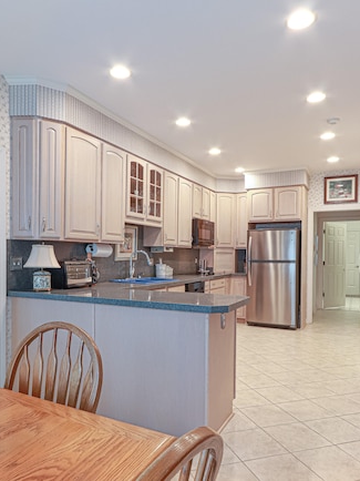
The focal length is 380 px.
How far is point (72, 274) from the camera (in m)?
3.354
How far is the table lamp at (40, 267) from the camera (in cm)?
300.8
